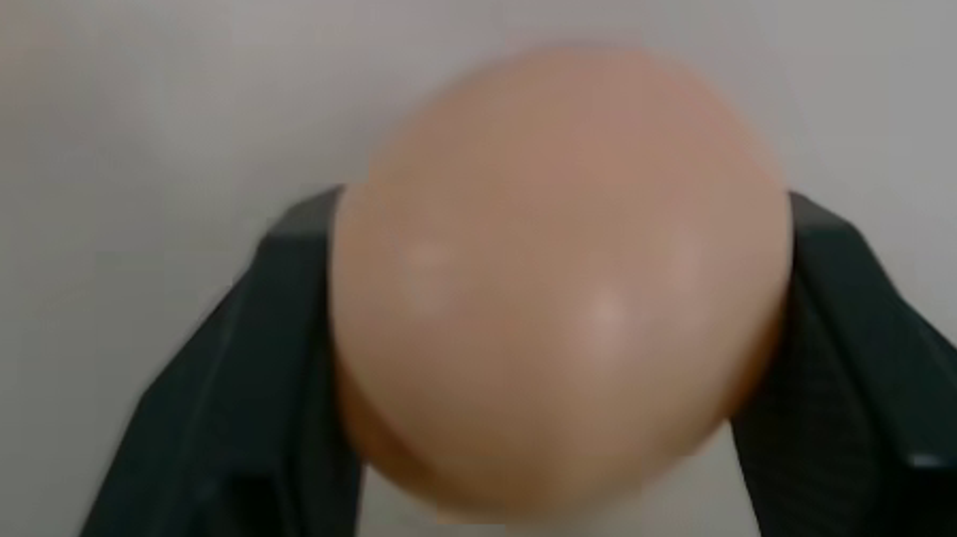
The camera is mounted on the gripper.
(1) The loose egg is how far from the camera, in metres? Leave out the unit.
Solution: 0.06
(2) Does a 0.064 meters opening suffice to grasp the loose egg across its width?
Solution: Yep.
